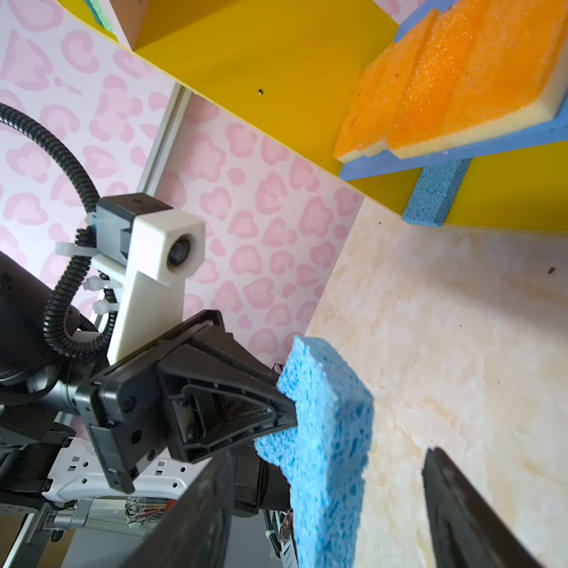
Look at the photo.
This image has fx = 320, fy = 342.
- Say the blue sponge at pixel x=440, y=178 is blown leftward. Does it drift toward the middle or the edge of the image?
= the middle
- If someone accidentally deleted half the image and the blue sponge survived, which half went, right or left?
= left
